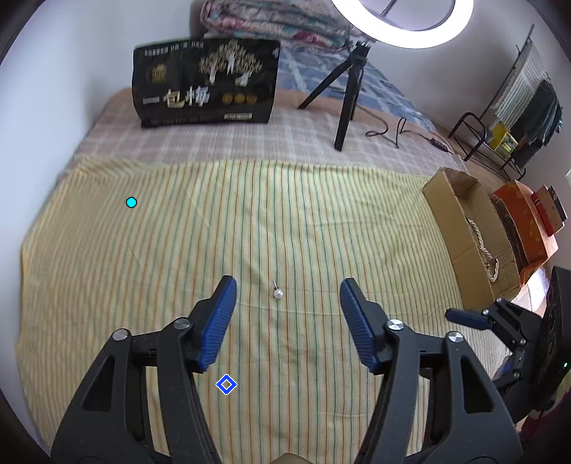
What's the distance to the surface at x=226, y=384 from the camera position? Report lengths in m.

0.154

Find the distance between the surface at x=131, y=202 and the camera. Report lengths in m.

0.218

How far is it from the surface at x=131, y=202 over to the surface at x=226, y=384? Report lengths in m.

0.226

